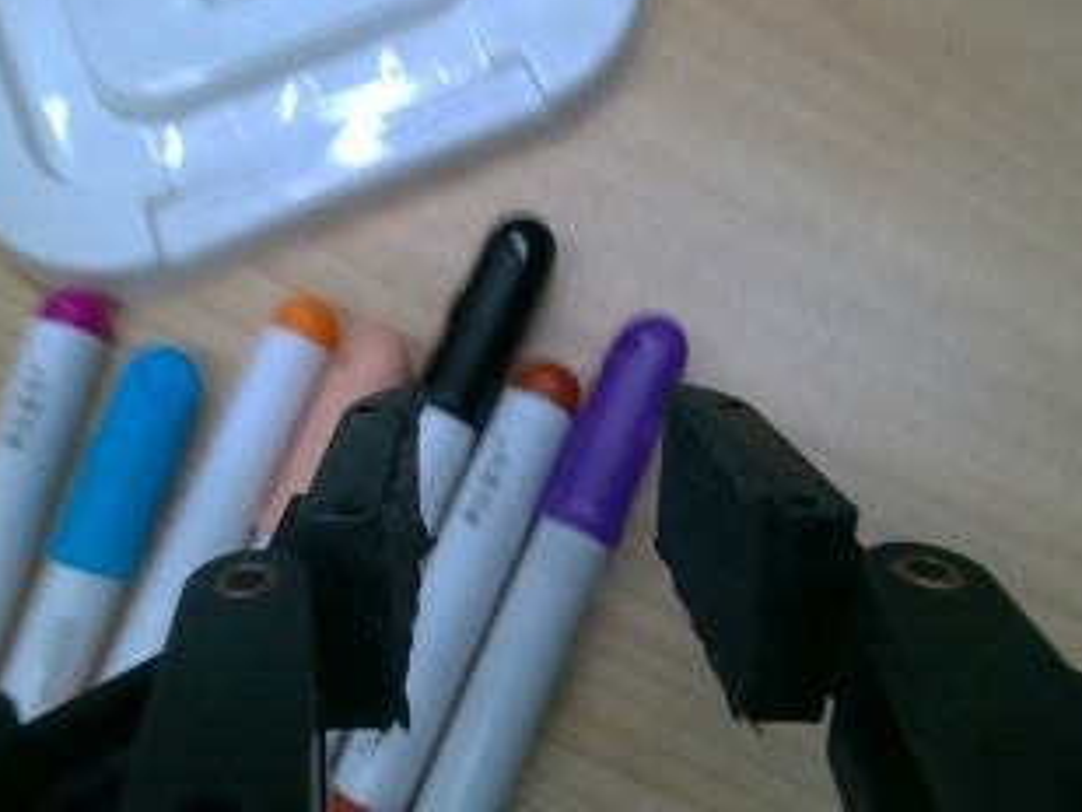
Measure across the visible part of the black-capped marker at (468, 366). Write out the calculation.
True size ≈ 1.5 cm
Edges: (435, 352), (502, 381)
Size in pixels = √((502 − 435)² + (381 − 352)²) = 73 px
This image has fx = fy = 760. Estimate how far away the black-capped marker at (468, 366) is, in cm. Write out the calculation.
Depth = focal length × true size ÷ size in pixels = 760 × 1.5 ÷ 73 = 15.6 cm
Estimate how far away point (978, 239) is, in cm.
16.9
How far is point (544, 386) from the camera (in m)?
0.153
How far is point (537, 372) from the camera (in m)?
0.154
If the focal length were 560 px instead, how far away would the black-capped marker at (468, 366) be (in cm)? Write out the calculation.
Depth = focal length × true size ÷ size in pixels = 560 × 1.5 ÷ 73 = 11.5 cm
